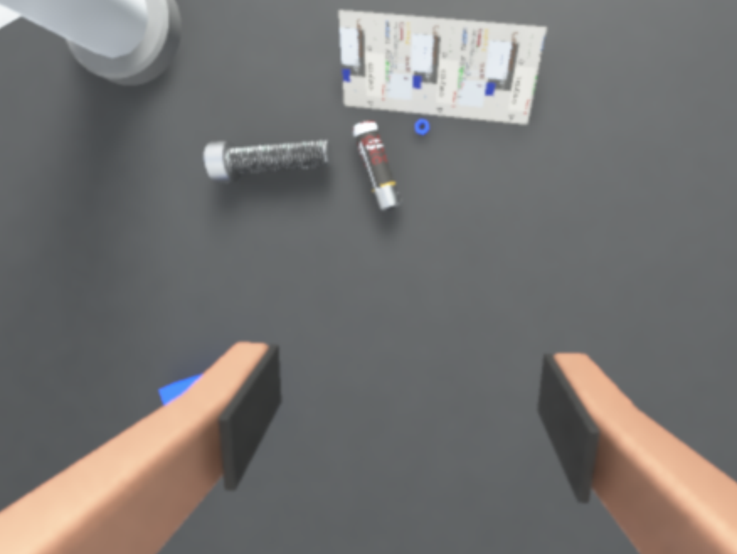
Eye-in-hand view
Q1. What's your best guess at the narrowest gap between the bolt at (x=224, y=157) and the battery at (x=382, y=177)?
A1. 2.0 centimeters

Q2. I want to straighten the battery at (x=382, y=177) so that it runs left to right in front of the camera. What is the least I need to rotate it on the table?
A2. 71 degrees

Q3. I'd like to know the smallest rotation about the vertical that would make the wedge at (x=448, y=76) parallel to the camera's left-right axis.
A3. 7 degrees

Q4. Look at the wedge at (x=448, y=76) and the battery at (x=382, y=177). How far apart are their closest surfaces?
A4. 1.4 centimeters

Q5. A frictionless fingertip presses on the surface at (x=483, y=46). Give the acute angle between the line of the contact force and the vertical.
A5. 37 degrees

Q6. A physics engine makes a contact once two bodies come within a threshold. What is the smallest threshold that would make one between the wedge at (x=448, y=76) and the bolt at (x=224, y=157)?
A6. 3.4 centimeters

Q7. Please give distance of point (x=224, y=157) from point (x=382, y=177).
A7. 12.1 centimeters

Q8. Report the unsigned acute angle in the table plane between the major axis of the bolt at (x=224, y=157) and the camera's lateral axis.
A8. 4 degrees

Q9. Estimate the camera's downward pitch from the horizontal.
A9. 78 degrees

